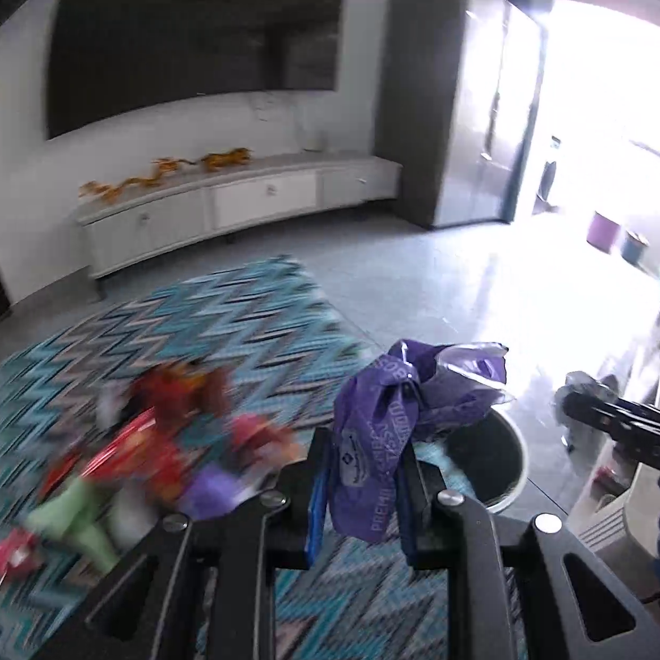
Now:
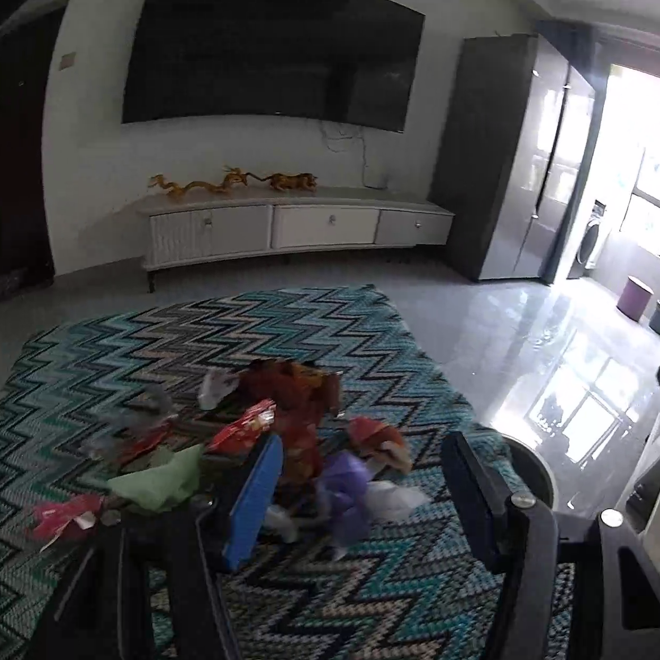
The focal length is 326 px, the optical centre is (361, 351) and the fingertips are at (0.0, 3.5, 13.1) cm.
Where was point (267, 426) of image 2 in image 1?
[139, 446]
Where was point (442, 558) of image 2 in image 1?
[341, 576]
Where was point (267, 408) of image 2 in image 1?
[142, 425]
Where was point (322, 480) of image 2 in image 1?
[183, 502]
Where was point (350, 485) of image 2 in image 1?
[210, 507]
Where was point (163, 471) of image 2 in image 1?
[61, 502]
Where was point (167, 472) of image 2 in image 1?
[62, 503]
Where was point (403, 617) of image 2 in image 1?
[299, 641]
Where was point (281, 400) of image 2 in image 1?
[165, 409]
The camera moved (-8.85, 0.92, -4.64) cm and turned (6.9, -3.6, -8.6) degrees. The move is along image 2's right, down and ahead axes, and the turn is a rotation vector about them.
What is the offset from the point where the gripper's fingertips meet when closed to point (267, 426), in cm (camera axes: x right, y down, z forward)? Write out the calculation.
In image 1: (139, 446)
Lens distortion: too large to triangulate
Depth by eye: about 24.1 cm
Right of the camera: about -7.3 cm
Down from the camera: about 5.9 cm
Offset = (right, down, depth) - fingertips = (-7.3, 5.9, 24.1) - (0.0, 3.5, 13.1) = (-7.3, 2.4, 11.0) cm
Between the fingers? no
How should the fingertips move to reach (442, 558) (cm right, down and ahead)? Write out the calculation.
In image 1: (341, 576)
Lens distortion: too large to triangulate
Depth by eye: about 21.1 cm
Right of the camera: about 6.3 cm
Down from the camera: about 16.1 cm
Offset = (right, down, depth) - fingertips = (6.3, 16.1, 21.1) - (0.0, 3.5, 13.1) = (6.3, 12.6, 8.0) cm
Between the fingers? no
